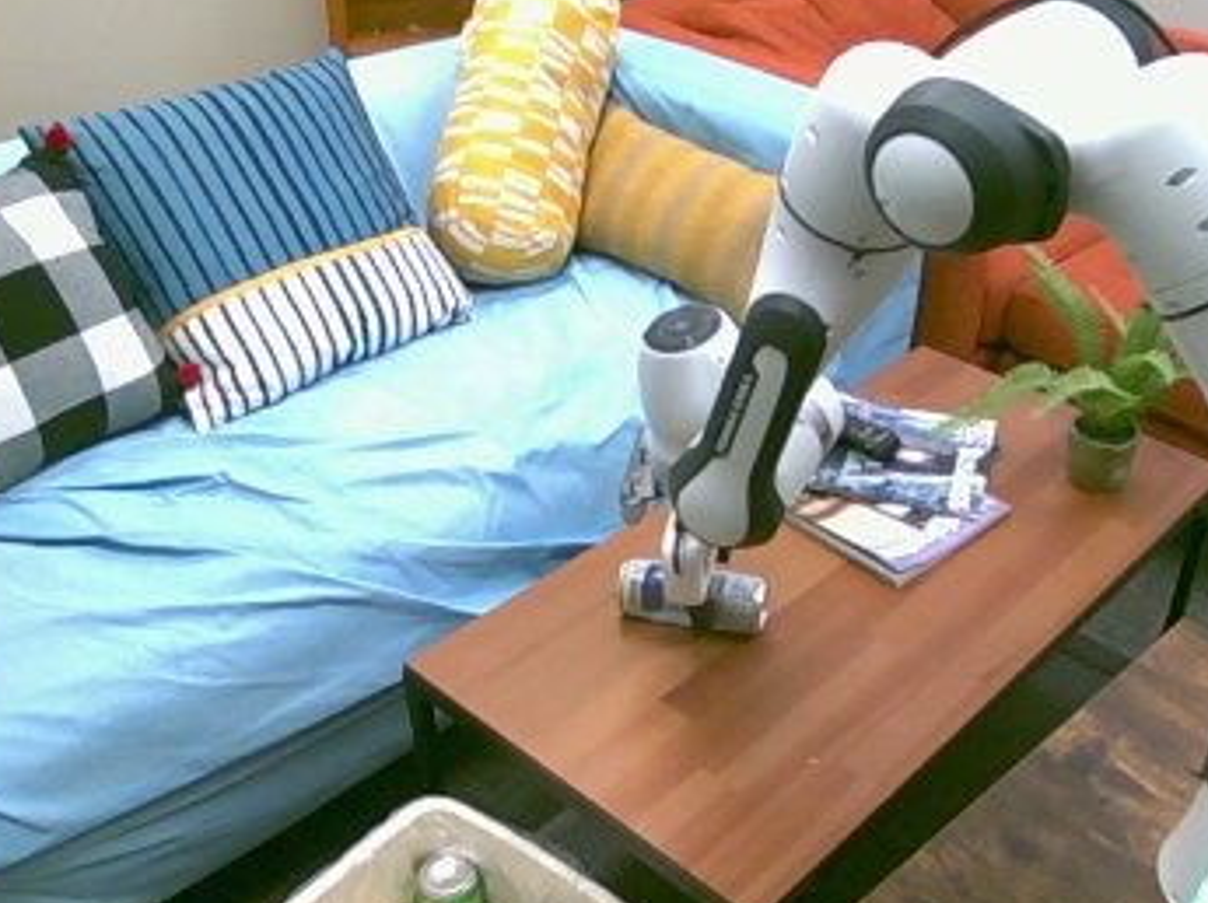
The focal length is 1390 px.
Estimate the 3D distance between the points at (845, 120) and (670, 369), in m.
0.30
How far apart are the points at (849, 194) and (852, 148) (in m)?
0.03
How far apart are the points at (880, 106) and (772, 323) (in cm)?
17.4
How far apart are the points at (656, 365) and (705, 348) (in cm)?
4.4
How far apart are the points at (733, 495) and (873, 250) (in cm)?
23.1
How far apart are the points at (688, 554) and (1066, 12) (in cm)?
56.9
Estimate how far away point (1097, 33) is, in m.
0.81
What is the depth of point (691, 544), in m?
1.22
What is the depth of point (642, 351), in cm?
115.2
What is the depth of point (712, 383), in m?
1.15
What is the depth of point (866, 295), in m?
0.97
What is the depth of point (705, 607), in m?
1.33
